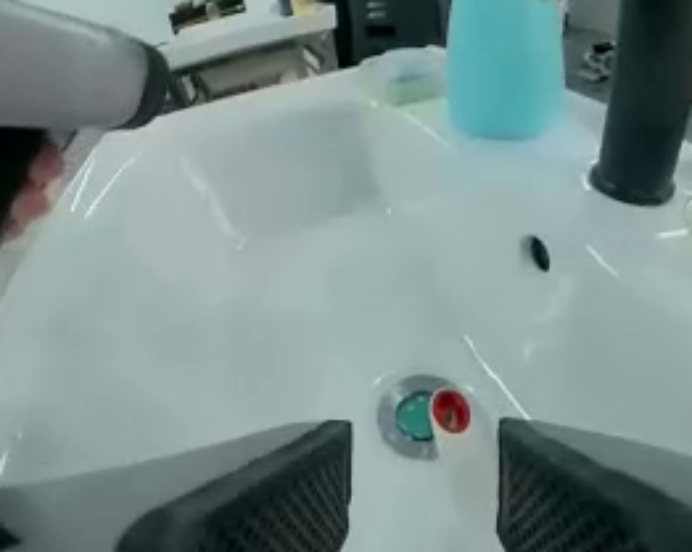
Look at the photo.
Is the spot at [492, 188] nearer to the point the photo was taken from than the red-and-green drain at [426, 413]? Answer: Yes.
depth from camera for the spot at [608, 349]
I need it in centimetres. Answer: The range from the camera to the spot at [608, 349] is 15.2 centimetres.
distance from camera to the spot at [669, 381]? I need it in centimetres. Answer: Relative to the camera, the spot at [669, 381] sits at a depth of 11.7 centimetres.
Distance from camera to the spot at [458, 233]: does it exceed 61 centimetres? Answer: No.
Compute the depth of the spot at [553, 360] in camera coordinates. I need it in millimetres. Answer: The depth of the spot at [553, 360] is 194 millimetres.
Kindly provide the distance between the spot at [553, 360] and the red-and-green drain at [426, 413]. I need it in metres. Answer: A string stretched from the spot at [553, 360] to the red-and-green drain at [426, 413] would measure 0.089 metres.
